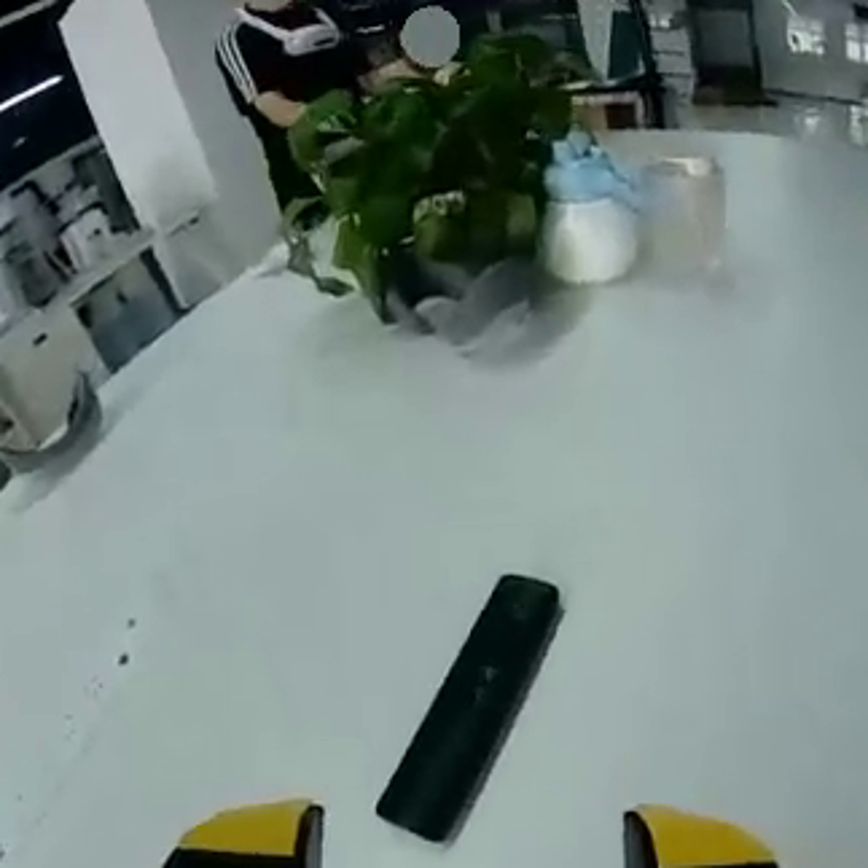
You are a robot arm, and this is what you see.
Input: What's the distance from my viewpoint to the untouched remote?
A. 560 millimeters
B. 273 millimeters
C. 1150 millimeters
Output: B
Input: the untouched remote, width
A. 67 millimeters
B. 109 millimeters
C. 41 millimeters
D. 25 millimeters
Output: C
